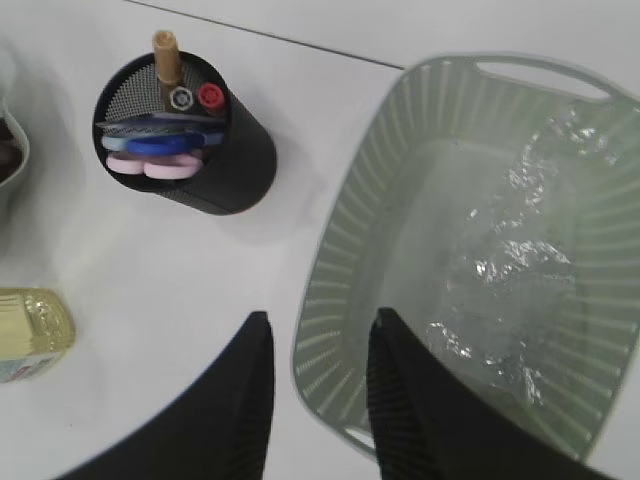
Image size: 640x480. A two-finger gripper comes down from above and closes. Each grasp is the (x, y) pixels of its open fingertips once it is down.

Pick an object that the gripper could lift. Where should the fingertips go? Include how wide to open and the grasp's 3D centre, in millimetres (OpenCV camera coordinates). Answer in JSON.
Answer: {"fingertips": [[174, 208], [209, 58]], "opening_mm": 90, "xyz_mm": [-74, -51, 282]}

